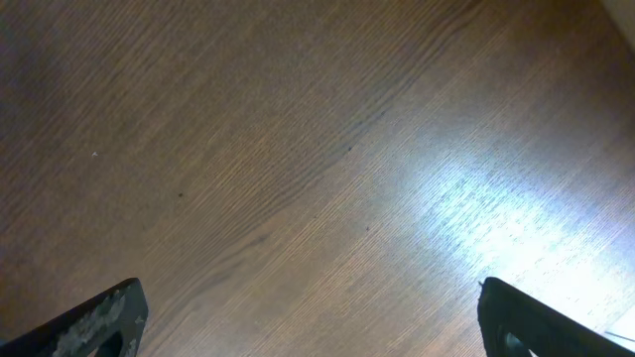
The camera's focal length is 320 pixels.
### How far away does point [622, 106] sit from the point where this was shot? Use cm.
~31.7 centimeters.

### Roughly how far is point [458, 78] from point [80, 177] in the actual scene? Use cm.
~34.5 centimeters.

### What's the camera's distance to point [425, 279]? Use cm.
~33.0 centimeters.

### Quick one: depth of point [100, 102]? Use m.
~0.264 meters.

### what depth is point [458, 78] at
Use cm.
~29.3 centimeters.

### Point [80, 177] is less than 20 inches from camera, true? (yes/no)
Yes.

